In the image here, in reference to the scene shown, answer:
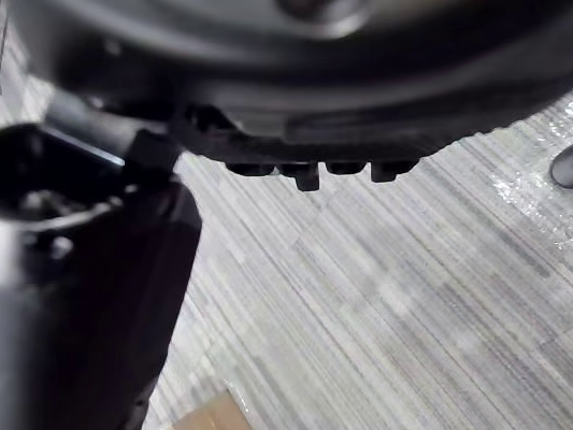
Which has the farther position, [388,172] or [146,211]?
[388,172]

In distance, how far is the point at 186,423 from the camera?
0.874 metres

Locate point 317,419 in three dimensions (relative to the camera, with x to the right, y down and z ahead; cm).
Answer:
(8.9, 57.9, 87.7)

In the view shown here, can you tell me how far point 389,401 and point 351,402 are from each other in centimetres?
11.1

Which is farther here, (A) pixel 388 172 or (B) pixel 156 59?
(A) pixel 388 172

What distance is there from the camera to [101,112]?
5.2cm

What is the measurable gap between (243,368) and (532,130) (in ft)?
3.171

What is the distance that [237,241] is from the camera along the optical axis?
3.041 ft

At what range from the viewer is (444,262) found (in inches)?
23.86

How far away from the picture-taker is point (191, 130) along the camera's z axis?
5.7 cm

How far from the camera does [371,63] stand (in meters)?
0.044

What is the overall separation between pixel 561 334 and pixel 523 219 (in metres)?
0.205

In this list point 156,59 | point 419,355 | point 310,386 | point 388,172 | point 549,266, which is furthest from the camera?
point 310,386

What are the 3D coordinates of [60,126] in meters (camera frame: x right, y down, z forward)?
(-0.035, -0.013, 0.052)

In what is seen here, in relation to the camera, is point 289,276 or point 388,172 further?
point 289,276

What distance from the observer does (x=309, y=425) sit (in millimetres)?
901

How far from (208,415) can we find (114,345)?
1.059m

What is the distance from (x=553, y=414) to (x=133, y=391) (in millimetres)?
767

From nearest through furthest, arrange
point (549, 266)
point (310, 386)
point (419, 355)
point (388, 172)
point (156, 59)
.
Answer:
point (156, 59), point (388, 172), point (549, 266), point (419, 355), point (310, 386)

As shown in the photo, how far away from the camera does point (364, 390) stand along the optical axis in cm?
76.8

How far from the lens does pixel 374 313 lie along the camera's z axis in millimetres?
714

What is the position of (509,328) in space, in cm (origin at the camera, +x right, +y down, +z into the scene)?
(40.0, 20.4, 56.0)

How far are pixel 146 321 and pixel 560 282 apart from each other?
25.90 inches
